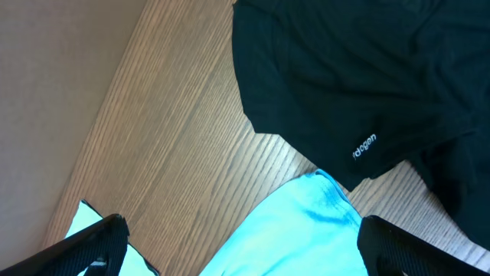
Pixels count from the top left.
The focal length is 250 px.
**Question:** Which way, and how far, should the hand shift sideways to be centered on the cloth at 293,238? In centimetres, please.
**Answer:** 6.5 right

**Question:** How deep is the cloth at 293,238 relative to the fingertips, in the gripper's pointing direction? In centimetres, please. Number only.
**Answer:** 16.7

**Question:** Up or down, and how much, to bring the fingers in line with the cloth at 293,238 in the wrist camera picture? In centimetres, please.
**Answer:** 18.3 down

